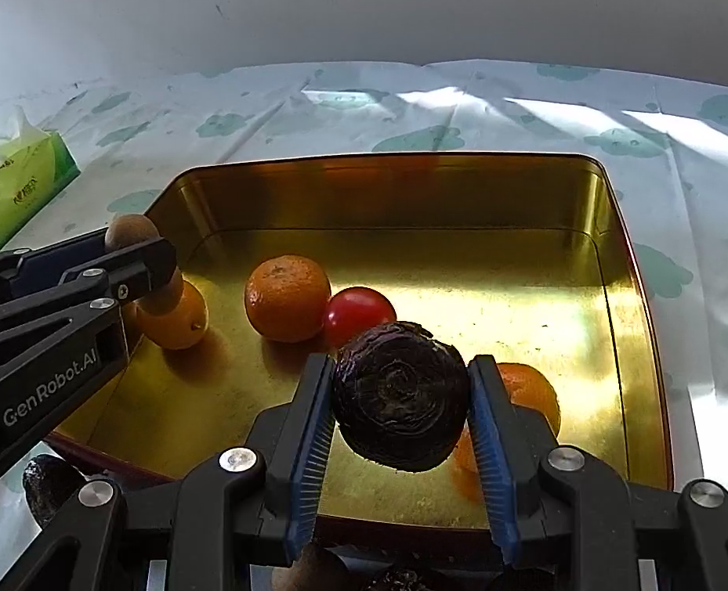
[INFO] the surface at column 208, row 376 depth from viewpoint (m): 0.222
[INFO] the surface at column 581, row 370 range from camera (m): 0.186
[INFO] the surface at column 474, row 49 observed depth (m): 0.527
[INFO] distance camera to the surface at column 4, row 275 (m): 0.139
[INFO] the surface at column 327, row 554-to-surface at column 400, row 102 depth gap (m): 0.247
[INFO] the surface at column 490, row 68 camera range (m): 0.401
[INFO] the surface at column 400, row 102–the surface at column 581, row 370 distance (m): 0.288
